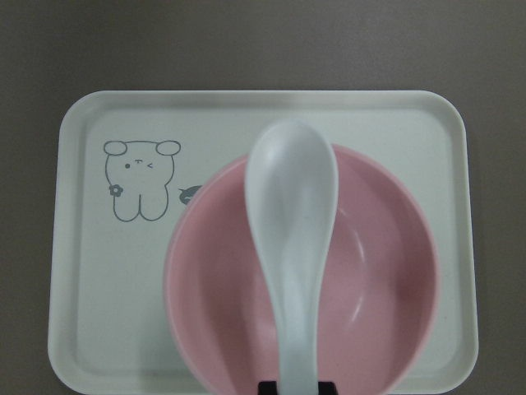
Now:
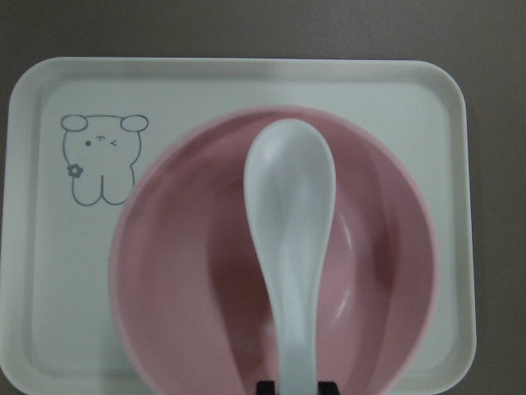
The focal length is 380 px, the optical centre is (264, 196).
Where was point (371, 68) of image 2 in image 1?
[379, 97]
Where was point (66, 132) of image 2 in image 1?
[108, 156]
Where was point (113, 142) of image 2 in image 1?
[149, 165]
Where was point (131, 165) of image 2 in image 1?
[166, 185]
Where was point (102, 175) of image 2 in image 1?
[140, 194]
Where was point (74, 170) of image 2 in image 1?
[115, 190]
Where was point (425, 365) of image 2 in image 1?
[432, 367]
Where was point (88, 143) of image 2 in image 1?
[127, 166]
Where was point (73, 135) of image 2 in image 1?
[114, 158]
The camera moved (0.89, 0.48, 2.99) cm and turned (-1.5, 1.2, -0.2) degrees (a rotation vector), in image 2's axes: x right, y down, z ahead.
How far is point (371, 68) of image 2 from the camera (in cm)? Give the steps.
Same point in image 1: (379, 97)
Lens distortion: small
Without the rotation = (379, 97) rotated by (1.5, -1.2, 0.2) degrees = (372, 87)
Shift in y = 87 - 68 = 19 px
Pixels from centre = 87 - 196 = -109 px
Depth = (focal length * move down - pixels from centre * move ahead) / shift = (380 * 0.48 - (-109) * 2.99) / 19 = (182.4 - (-325.91)) / 19 = 508.31 / 19 = 26.8 cm
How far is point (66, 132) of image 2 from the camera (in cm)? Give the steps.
Same point in image 1: (108, 156)
Lens distortion: small
Without the rotation = (108, 156) rotated by (1.5, -1.2, 0.2) degrees = (98, 145)
Shift in x = 98 - 66 = 32 px
Pixels from centre = 98 - 264 = -166 px
Depth = (focal length * move right - pixels from centre * move ahead) / shift = (380 * 0.89 - (-166) * 2.99) / 32 = (338.2 - (-496.34)) / 32 = 834.54 / 32 = 26.1 cm
